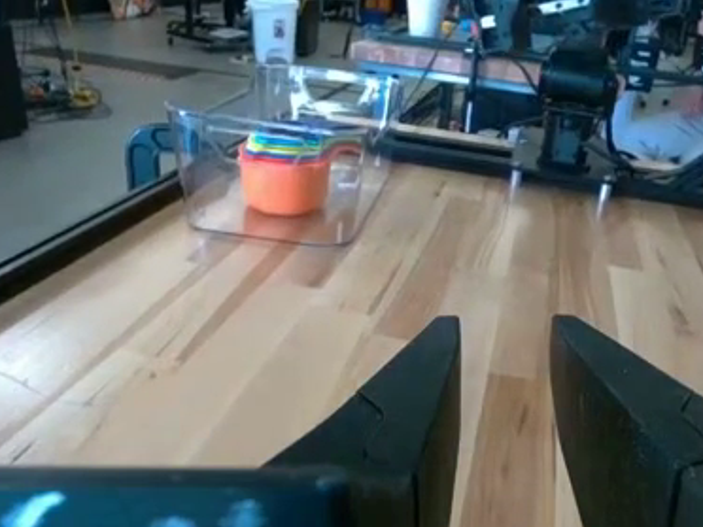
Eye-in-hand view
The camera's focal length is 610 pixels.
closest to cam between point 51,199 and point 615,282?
point 615,282

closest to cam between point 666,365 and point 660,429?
point 660,429

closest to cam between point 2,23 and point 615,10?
point 615,10

